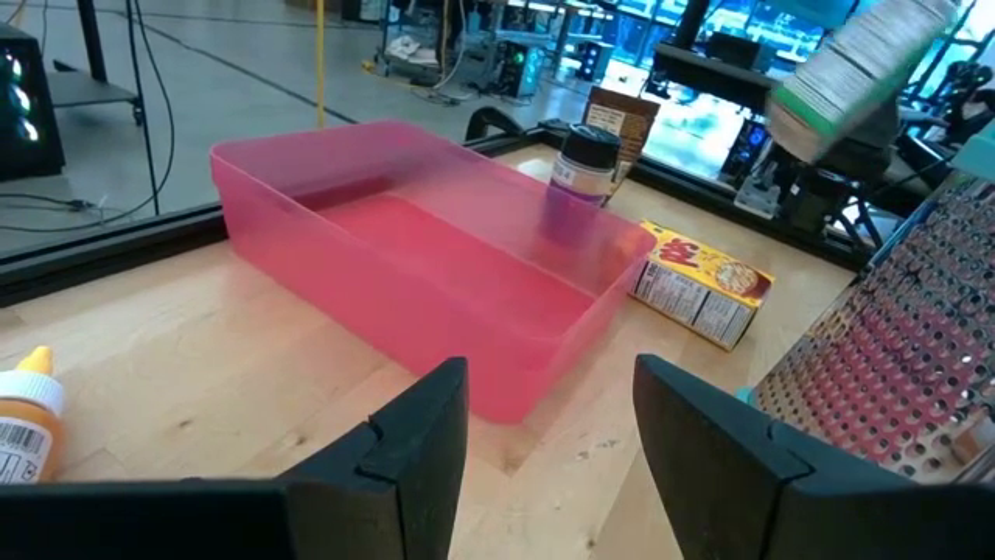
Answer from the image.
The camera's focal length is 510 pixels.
Question: If grasping right here misses the white cap near column 33, row 388, should the retry be further to the right or left in the camera view?
a) right b) left
Answer: b) left

Question: In a top-bottom mirrored copy of this photo, which side shows the yellow cereal box near column 700, row 287, right or left?
a) left b) right
Answer: b) right

